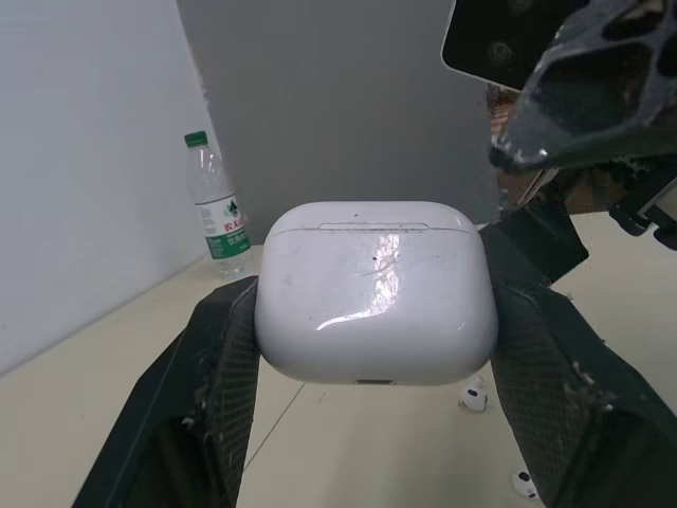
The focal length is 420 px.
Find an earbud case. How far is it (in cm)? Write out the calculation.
Location: (374, 291)
Opposite edges: (257, 293), (492, 293)
Apparent size = 492 − 257 = 235 px
Actual size ≈ 4.9 cm
Distance from the camera = focal length × actual size / apparent size = 420 × 4.9 / 235 = 8.8 cm
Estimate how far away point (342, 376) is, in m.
0.086
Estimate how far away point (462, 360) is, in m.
0.081
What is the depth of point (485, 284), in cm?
8.5
